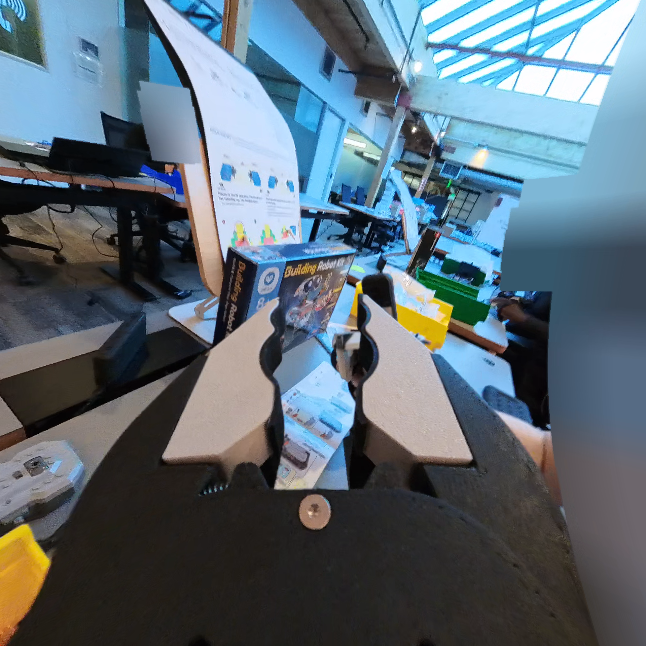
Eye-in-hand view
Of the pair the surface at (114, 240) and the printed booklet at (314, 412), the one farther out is the surface at (114, 240).
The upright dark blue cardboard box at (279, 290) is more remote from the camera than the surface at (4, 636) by 25.6 centimetres.
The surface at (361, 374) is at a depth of 28.1 centimetres.
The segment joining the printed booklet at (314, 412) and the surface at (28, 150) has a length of 164.7 centimetres.
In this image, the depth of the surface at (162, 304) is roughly 184.4 centimetres.
